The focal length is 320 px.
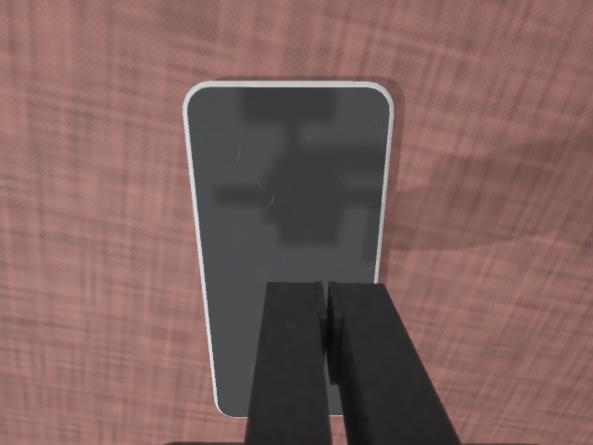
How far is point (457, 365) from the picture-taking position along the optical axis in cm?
16.5

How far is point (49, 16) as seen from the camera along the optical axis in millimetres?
110

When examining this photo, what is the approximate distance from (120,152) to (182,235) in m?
0.040

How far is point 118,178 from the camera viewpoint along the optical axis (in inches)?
5.09

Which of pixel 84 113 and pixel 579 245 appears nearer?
pixel 84 113

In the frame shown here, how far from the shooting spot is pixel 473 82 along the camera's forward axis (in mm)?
120

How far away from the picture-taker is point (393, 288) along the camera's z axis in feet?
0.489

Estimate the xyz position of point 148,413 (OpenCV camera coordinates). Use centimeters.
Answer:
(-7.9, 10.2, 17.1)

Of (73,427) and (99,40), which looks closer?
(99,40)

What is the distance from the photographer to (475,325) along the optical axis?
0.516 feet

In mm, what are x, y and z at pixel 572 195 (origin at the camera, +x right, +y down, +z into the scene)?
(117, -12, 136)

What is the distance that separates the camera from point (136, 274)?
14.4 centimetres

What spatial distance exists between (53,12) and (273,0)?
0.076 metres

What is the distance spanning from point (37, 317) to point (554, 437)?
0.282m

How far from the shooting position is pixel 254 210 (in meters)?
0.126

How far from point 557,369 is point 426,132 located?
0.147 meters

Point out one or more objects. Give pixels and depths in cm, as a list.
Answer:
- phone (281, 204): 12.6 cm

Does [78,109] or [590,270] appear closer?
[78,109]
